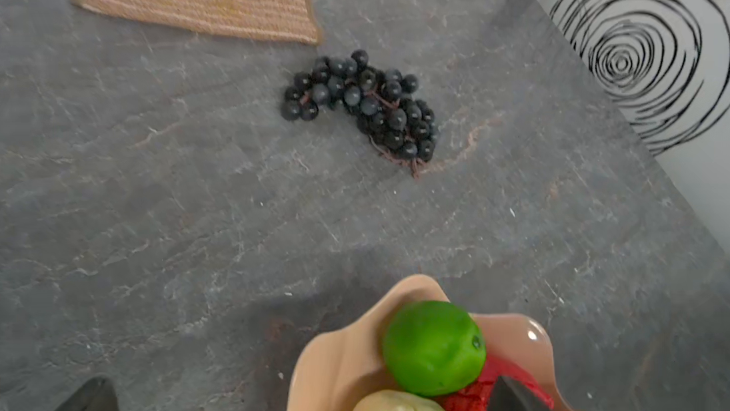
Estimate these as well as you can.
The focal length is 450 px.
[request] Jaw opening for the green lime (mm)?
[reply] about 60 millimetres
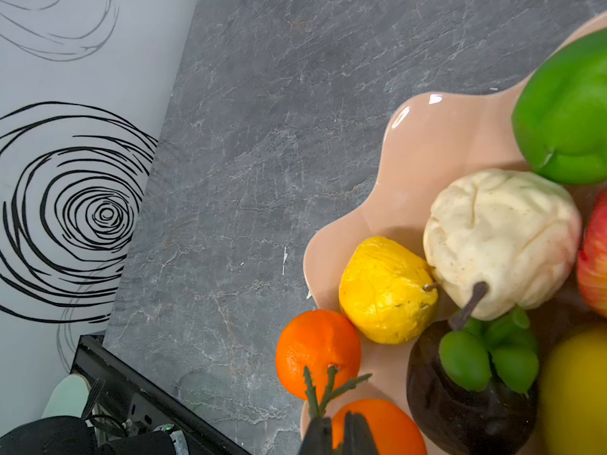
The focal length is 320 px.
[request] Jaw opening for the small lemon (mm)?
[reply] about 50 millimetres
